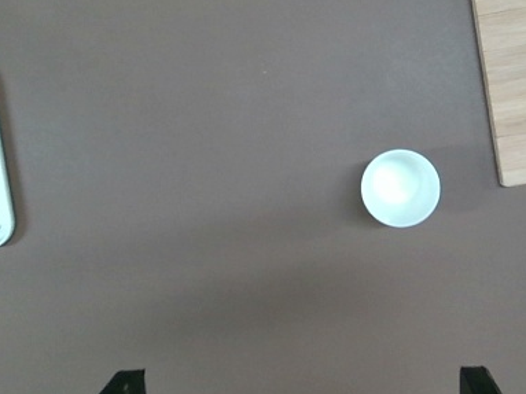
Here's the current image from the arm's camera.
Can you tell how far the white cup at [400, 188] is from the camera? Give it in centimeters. 57.0 cm
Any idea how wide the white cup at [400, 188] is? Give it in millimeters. 78 mm
